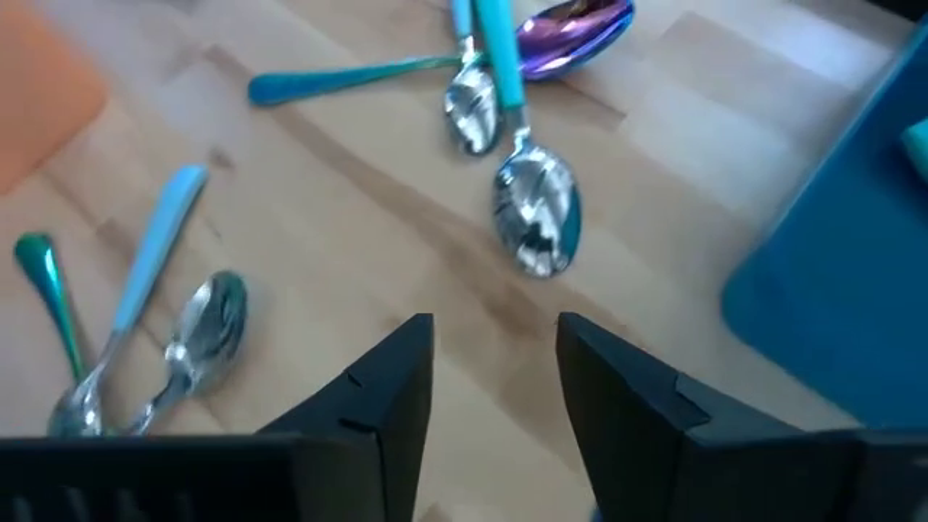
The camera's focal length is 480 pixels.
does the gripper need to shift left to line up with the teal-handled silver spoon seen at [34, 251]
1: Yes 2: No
1
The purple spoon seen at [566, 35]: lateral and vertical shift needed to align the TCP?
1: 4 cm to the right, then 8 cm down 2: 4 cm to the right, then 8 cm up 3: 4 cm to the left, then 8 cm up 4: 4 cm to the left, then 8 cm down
2
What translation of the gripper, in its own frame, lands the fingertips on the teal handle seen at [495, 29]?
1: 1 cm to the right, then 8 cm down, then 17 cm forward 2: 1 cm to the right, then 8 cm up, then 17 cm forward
2
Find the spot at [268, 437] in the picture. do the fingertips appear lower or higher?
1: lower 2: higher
2
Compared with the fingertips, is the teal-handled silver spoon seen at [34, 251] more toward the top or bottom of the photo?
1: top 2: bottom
1
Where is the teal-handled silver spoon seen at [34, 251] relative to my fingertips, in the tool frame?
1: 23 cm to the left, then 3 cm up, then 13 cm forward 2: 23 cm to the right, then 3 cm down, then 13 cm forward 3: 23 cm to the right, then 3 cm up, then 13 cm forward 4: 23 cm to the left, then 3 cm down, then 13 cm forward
4
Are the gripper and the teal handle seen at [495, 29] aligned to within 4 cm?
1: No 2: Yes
1
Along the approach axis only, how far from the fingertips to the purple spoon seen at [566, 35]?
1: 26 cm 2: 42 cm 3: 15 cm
3
